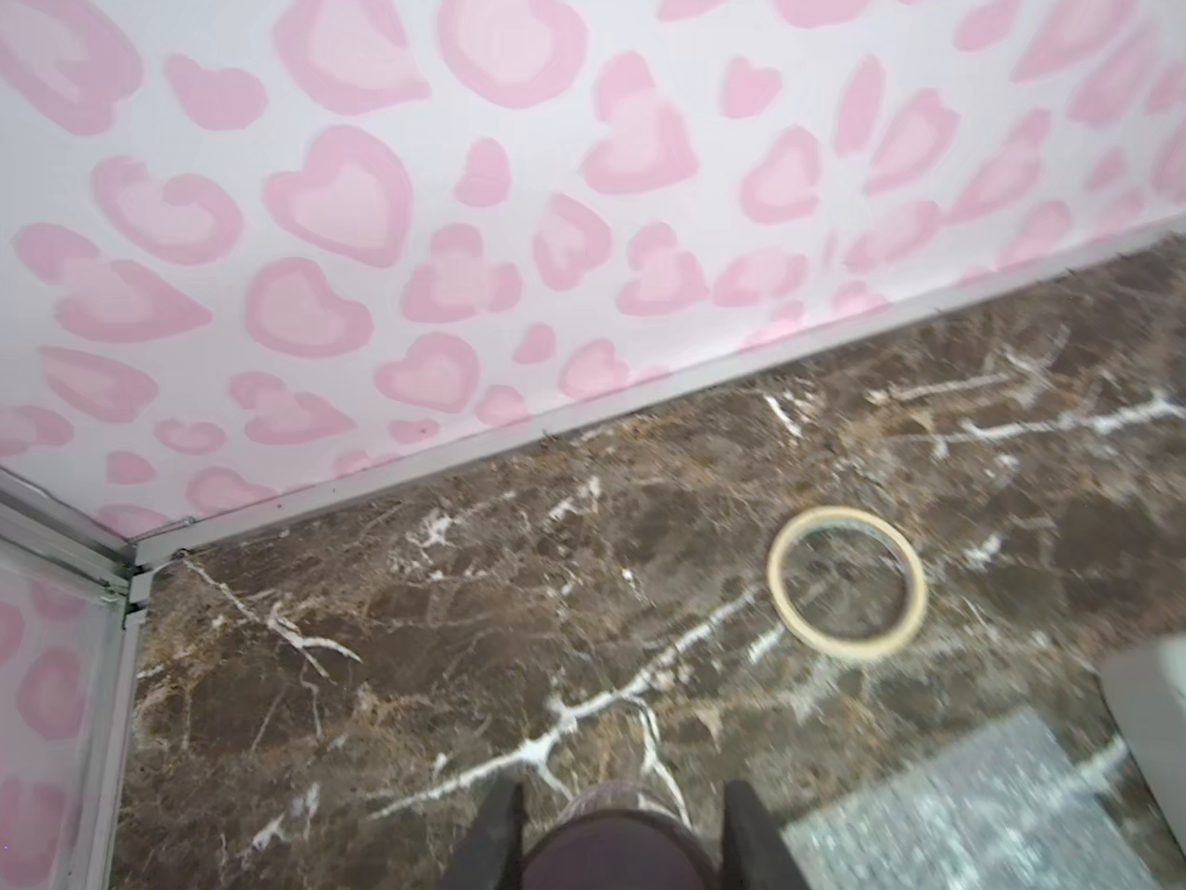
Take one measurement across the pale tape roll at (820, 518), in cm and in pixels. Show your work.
Actual span ~ 9.6 cm
Edges: (767, 562), (926, 604)
Span in pixels = sqrt((926 - 767)**2 + (604 - 562)**2) = 164 px
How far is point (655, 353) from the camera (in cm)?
47.5
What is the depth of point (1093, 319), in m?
0.453
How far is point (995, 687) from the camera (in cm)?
33.8
